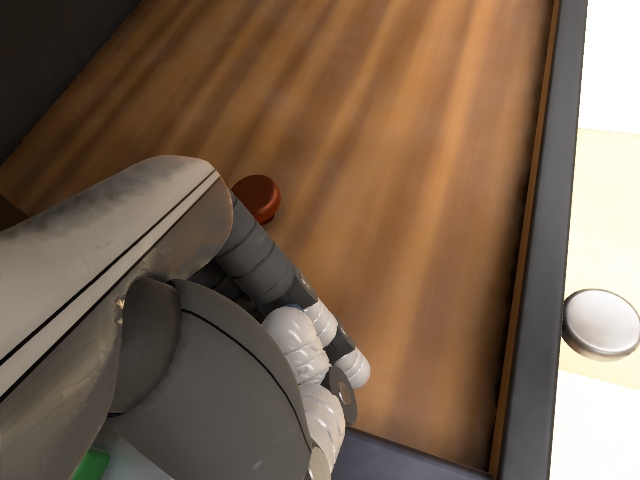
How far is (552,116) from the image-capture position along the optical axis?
0.302 meters

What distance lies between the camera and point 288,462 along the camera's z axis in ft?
0.380

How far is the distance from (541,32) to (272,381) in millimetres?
424

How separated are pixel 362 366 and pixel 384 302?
7.5 centimetres

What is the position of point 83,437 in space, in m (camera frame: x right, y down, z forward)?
(-0.044, 0.037, 0.082)

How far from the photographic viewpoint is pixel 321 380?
173mm

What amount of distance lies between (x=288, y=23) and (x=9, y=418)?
49.0 centimetres

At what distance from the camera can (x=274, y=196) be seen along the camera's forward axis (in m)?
0.319

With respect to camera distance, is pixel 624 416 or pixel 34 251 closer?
pixel 34 251

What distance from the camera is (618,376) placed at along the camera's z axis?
1048mm

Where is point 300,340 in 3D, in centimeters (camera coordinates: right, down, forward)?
(-0.8, 4.0, 17.3)

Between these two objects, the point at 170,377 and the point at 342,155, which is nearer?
the point at 170,377

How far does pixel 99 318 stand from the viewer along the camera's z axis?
86 mm

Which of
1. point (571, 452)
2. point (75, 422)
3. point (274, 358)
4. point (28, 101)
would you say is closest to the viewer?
point (75, 422)

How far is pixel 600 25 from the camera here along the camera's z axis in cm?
167.7

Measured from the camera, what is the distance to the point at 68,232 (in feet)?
0.309

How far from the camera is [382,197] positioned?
335 mm

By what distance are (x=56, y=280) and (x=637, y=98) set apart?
6.023ft

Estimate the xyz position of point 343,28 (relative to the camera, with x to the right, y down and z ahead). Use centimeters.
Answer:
(2.4, -22.0, 45.7)

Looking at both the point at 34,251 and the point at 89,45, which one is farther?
the point at 89,45

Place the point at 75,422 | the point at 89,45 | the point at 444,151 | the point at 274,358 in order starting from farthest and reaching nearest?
the point at 89,45 → the point at 444,151 → the point at 274,358 → the point at 75,422

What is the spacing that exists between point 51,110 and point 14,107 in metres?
0.037

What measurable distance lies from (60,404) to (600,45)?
79.96 inches
